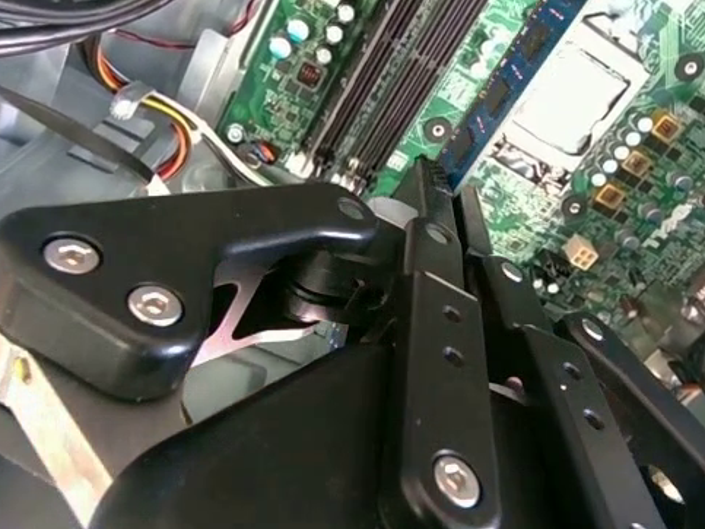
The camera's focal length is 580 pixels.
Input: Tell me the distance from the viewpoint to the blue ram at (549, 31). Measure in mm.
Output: 155 mm
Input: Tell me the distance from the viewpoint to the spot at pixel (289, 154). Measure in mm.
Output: 249 mm
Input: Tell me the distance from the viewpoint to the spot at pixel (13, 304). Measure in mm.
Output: 73 mm
